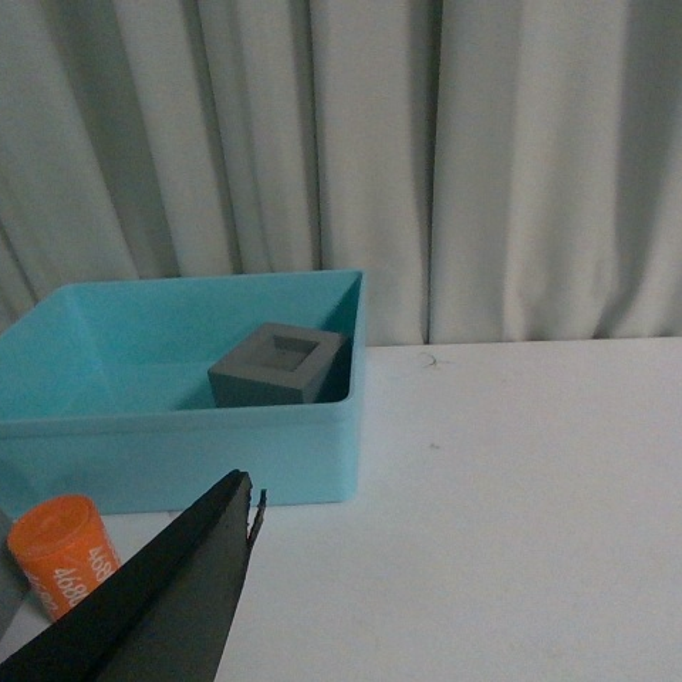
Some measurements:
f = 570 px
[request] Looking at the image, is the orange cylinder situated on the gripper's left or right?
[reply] Left.
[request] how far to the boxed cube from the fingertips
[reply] 400 mm.
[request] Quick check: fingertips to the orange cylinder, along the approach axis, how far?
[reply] 138 mm.
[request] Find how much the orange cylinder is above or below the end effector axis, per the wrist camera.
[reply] 182 mm down.
